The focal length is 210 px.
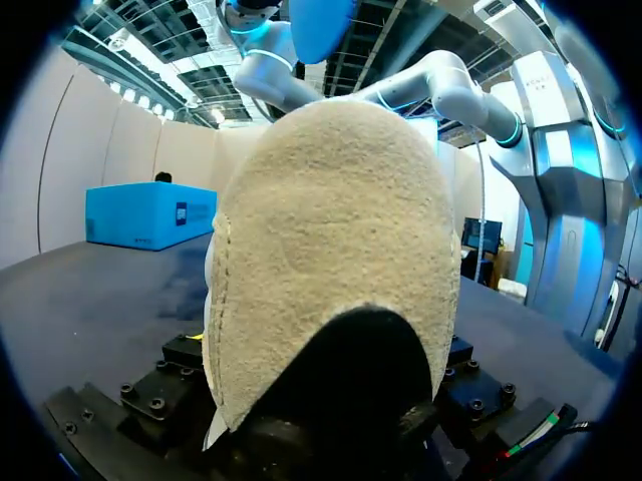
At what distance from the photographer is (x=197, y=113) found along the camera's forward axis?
157.64 inches

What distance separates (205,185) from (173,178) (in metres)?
0.447

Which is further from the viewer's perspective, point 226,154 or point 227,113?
point 227,113

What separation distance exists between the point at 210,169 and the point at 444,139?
13.555 feet

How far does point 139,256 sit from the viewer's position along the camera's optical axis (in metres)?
0.290

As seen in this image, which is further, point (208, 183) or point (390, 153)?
point (208, 183)

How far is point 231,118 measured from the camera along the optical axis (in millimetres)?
4455

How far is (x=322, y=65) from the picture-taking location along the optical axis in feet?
11.192

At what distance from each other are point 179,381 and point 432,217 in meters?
0.115

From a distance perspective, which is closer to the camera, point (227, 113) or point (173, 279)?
point (173, 279)

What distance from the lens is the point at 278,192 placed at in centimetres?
6.1

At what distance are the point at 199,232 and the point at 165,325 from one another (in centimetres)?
48.0

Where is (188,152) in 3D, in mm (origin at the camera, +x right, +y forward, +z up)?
(-1578, 2021, 1114)

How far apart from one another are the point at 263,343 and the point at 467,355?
10.6 centimetres

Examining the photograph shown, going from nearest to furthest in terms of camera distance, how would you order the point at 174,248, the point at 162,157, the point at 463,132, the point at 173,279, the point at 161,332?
the point at 161,332, the point at 173,279, the point at 174,248, the point at 162,157, the point at 463,132

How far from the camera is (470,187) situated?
2.235 m

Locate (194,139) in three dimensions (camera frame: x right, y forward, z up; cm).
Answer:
(-153.2, 203.2, 129.3)

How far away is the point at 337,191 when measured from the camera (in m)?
0.060

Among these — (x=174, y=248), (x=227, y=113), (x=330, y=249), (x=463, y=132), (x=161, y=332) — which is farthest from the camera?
(x=227, y=113)

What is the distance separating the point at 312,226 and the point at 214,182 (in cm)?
279.1

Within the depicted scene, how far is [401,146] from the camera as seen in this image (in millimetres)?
61

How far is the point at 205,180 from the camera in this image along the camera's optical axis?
2.291 m

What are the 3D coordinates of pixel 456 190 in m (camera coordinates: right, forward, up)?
(1.740, 2.217, 0.690)
